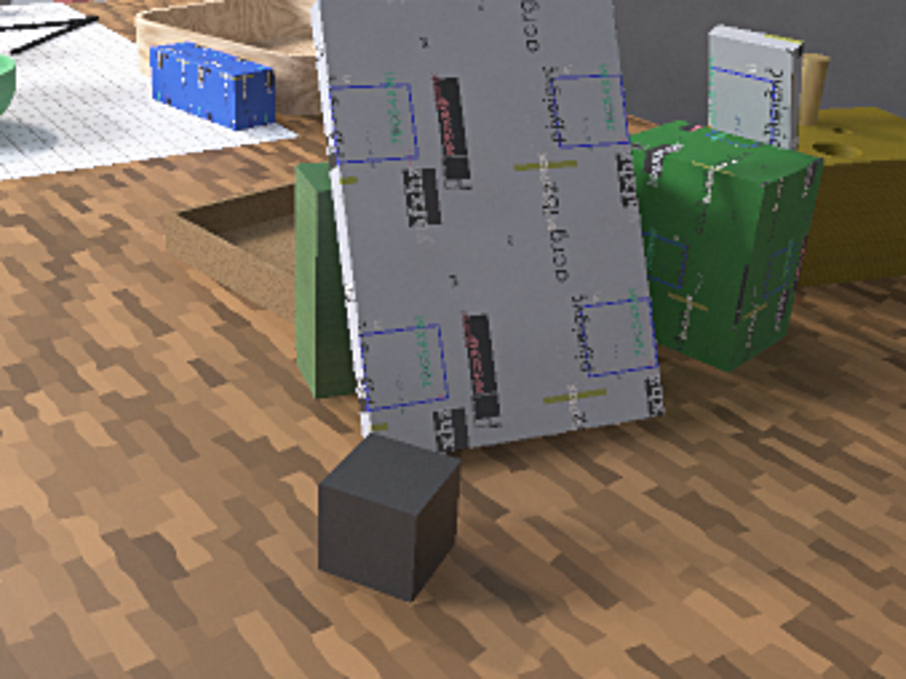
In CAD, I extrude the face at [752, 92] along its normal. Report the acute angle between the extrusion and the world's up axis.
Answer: 71 deg.
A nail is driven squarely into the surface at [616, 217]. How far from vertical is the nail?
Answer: 62 deg.
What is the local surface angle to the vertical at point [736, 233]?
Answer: 0 deg.
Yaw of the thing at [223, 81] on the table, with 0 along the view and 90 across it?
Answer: 49 deg.
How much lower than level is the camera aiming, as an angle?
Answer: 28 deg.
